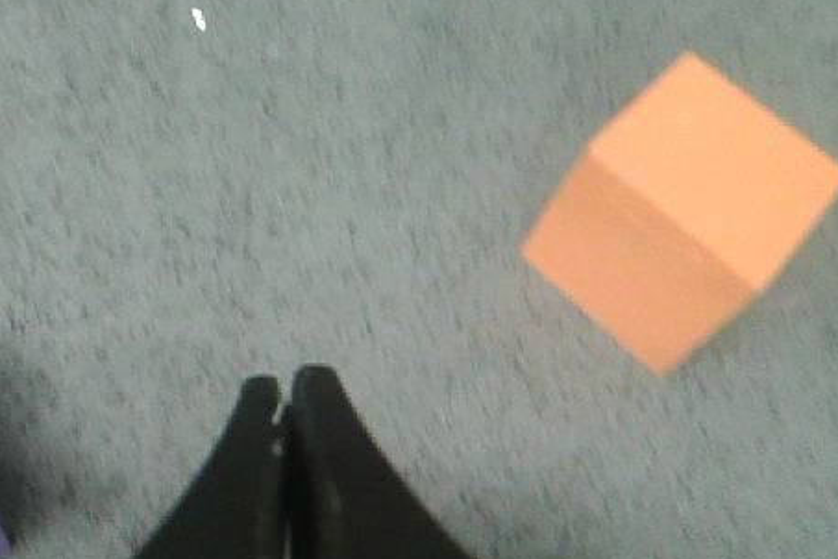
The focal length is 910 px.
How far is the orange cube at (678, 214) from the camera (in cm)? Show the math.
True size ≈ 8.5 cm
Edges: (595, 318), (764, 107)
Apparent size = √((764 - 595)² + (318 - 107)²) = 270 px
Depth = focal length · true size / apparent size = 910 · 8.5 / 270 = 28.6 cm
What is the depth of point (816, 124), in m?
0.374
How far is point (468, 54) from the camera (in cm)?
36.8
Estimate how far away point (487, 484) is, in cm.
27.4
